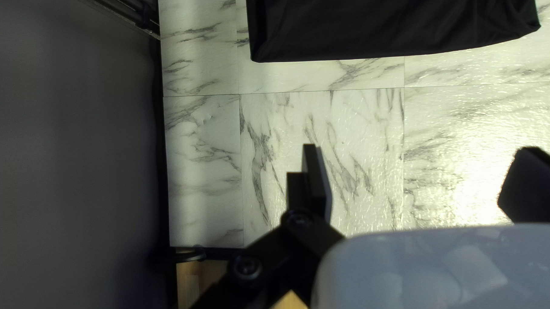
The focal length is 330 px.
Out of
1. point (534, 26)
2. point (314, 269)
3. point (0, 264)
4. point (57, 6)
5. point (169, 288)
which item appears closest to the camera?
point (314, 269)

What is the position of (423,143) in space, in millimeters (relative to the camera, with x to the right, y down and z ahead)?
(270, -20, 596)

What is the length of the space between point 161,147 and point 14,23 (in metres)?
0.33

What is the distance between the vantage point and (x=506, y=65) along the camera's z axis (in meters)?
0.57

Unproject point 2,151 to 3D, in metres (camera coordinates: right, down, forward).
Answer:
(-0.305, -0.003, 0.365)

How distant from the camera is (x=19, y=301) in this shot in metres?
0.38

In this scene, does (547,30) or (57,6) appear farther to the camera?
(547,30)

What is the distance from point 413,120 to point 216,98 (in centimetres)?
37.4

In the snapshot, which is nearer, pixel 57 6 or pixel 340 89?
pixel 57 6

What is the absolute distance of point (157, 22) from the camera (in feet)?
2.13

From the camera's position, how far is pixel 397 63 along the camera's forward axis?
1.944ft

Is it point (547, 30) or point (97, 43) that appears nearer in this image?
point (97, 43)

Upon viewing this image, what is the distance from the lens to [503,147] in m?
0.58

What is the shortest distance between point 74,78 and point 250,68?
0.969 ft

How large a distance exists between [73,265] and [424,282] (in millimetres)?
529

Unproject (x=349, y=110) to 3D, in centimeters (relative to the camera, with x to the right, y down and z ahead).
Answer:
(13.9, -8.1, 61.0)

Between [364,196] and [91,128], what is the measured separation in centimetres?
48.1

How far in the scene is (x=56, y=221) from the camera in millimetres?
437

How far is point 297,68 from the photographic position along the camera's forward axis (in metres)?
0.62

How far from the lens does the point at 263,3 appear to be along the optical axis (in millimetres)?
612

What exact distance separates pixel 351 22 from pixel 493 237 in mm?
589

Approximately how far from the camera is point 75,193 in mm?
468

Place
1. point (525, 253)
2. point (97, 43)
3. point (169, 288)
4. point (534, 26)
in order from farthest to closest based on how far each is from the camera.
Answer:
1. point (169, 288)
2. point (534, 26)
3. point (97, 43)
4. point (525, 253)
